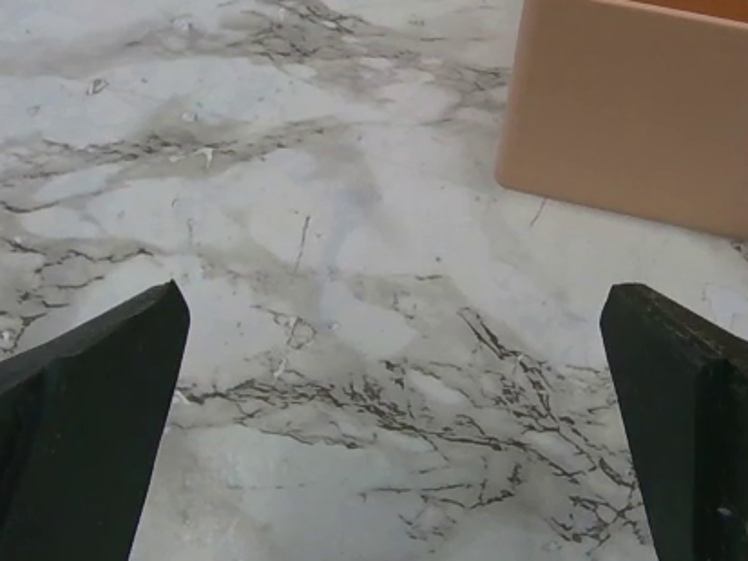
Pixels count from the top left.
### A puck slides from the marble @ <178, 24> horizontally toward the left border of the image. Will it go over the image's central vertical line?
no

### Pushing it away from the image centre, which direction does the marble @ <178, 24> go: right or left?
left

